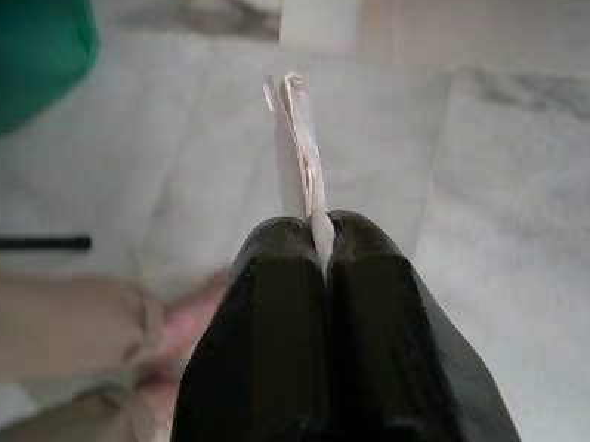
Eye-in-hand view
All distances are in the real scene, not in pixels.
Let me check the distance from the spot at pixel (24, 151) to the spot at pixel (331, 22). -> Estimated: 54.9 centimetres.
For this image, is the spot at pixel (331, 22) less than 50 centimetres away from the camera? Write 1 for yes and 0 for no. -> 0
What distance separates the spot at pixel (552, 77) from the spot at pixel (386, 238)? -> Just about 67.6 centimetres.
How far into the scene is the spot at pixel (552, 77), counting from the camera? -> The camera is 68.1 centimetres from the spot at pixel (552, 77).
Work out how far the spot at pixel (534, 368) is from the camera's viewpoint. -> The depth is 64.6 centimetres.
Seen from the camera, which is farther off, the spot at pixel (161, 283) or the spot at pixel (386, 238)? -> Farther: the spot at pixel (161, 283)
210 centimetres — is the spot at pixel (24, 151) closer than that to the camera? Write 1 for yes and 0 for no. -> 1
